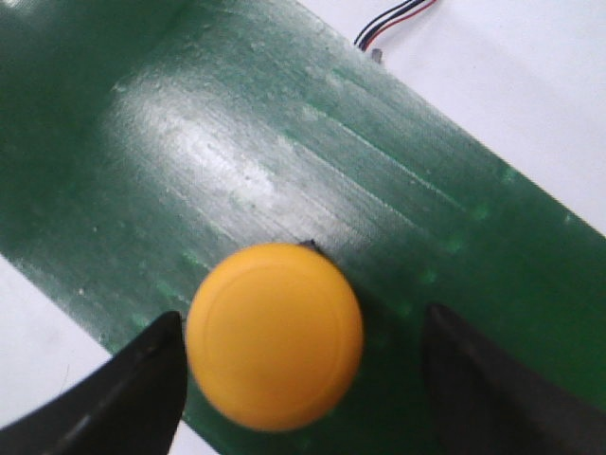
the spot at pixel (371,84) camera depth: 180 mm
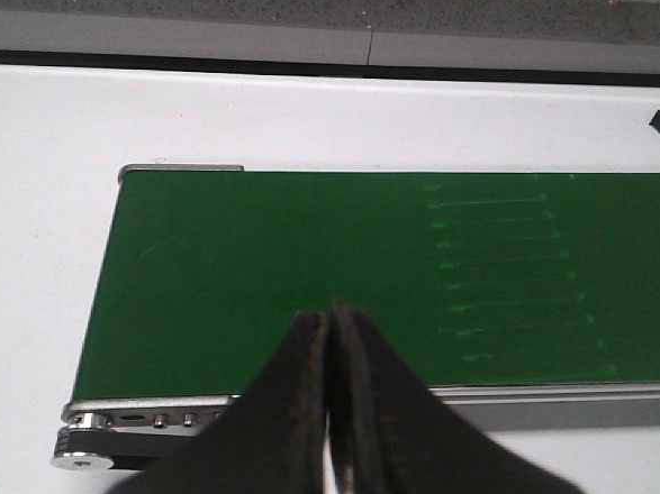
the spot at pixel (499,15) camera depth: 474 mm
